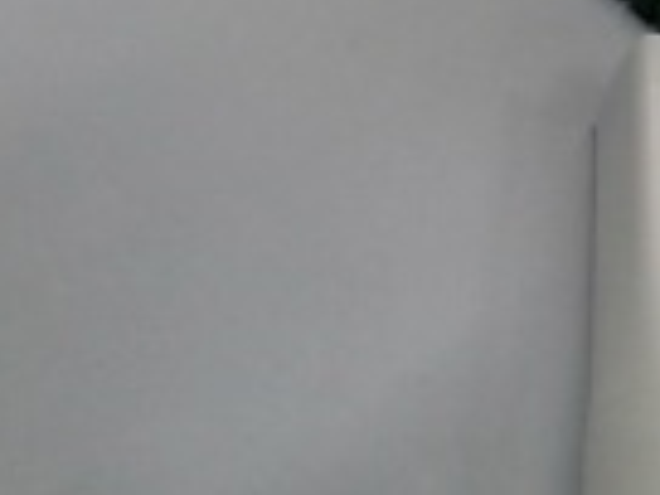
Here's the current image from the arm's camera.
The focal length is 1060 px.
What's the camera depth reading for the point at <220, 114> in millimeters? Tell me briefly.
169mm or so.
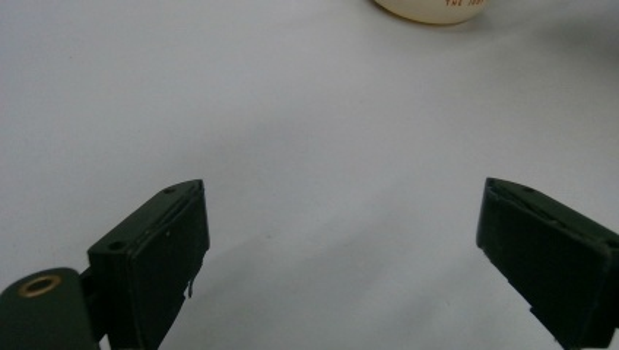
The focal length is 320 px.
What's the camera depth reading for the point at <155, 293> in millimeters? Tell me briefly.
64mm or so.
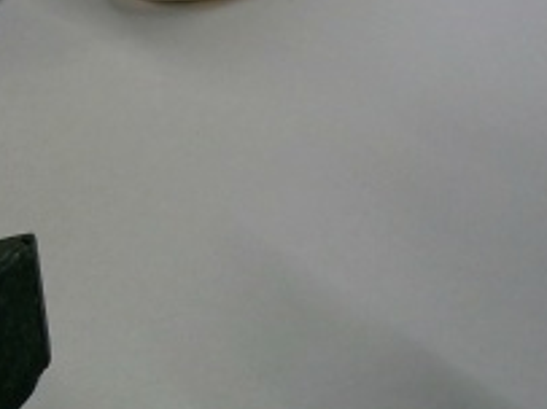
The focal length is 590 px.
What's the camera depth reading for the point at <20, 262> in millimeters? Tell me briefly.
83mm or so.
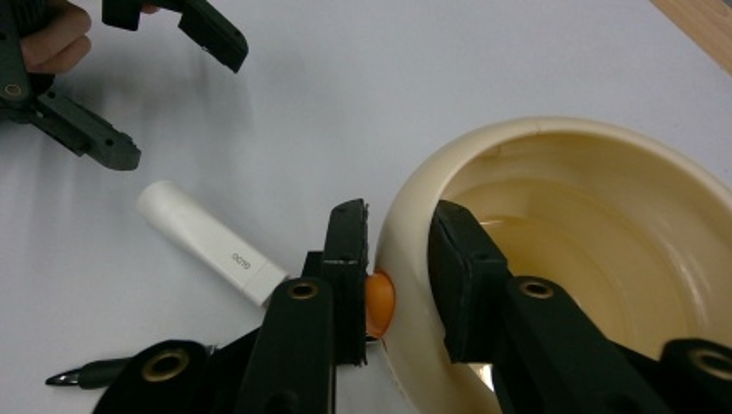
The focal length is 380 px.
What's the camera depth reading for the point at <511, 21> in millimeters? Tell me briefly.
296mm or so.
